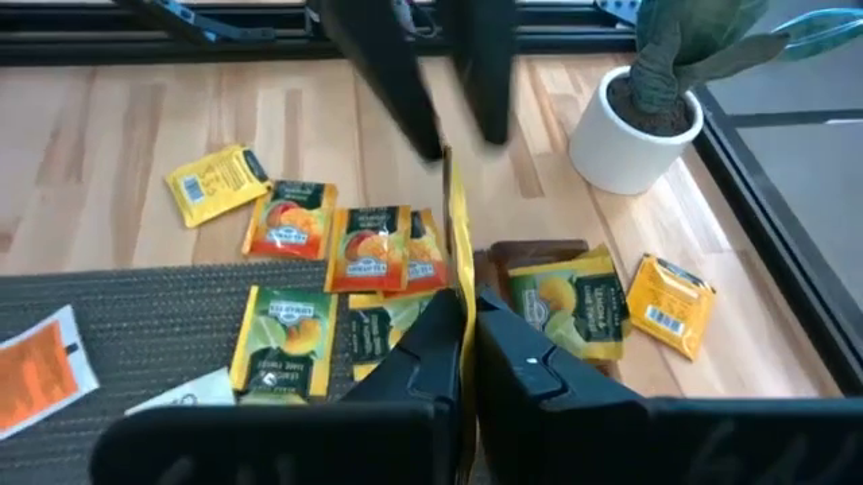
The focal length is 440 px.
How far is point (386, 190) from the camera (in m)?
0.395
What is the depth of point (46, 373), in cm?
28.8
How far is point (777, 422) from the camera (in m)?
0.035
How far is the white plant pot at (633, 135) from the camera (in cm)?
37.7
